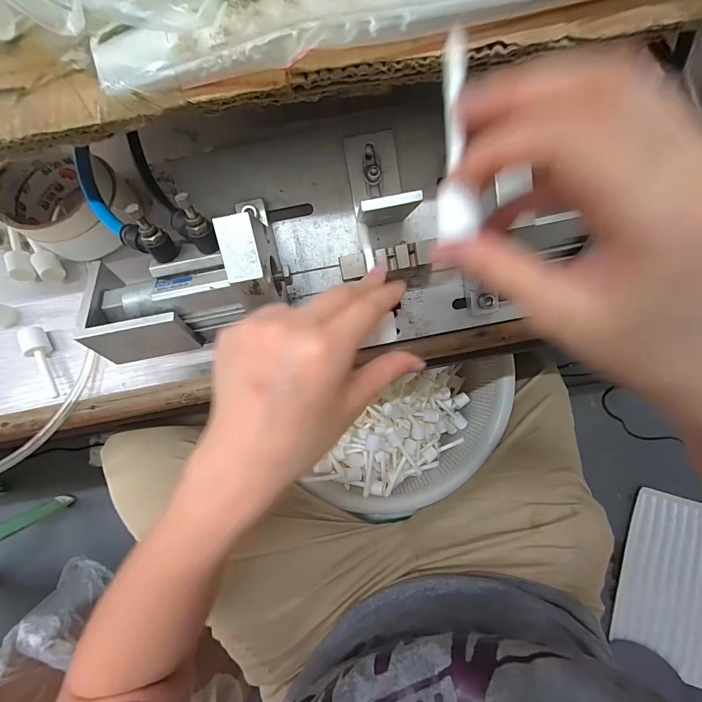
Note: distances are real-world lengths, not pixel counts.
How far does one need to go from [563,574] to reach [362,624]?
20.8 cm

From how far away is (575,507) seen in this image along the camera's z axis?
0.374m

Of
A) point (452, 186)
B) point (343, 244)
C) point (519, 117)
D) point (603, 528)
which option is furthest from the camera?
point (603, 528)

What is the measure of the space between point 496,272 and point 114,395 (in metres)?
0.304

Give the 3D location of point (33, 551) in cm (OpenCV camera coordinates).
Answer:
(-101.5, 64.1, 105.7)

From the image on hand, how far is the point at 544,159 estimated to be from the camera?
0.342ft

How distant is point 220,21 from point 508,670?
1.191 ft

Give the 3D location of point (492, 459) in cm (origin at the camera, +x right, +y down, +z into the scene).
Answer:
(18.0, 13.8, 42.2)

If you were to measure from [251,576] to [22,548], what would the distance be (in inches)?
48.57

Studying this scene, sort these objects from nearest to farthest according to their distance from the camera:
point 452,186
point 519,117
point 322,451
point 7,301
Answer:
point 519,117 → point 452,186 → point 322,451 → point 7,301

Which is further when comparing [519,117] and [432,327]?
[432,327]

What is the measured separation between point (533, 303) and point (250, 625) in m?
0.380

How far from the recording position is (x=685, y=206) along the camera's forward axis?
89mm

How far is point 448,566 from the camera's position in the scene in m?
0.346

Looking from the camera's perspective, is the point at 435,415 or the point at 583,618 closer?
the point at 583,618

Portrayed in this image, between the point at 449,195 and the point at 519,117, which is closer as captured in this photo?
the point at 519,117

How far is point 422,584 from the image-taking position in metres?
0.324

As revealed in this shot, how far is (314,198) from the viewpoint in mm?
244

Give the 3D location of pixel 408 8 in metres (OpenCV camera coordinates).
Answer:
(0.024, -0.144, 0.139)

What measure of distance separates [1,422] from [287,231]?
0.952 feet

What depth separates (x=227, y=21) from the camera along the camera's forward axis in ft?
0.473

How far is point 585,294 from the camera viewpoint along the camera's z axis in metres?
0.117

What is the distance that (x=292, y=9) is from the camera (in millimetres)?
140
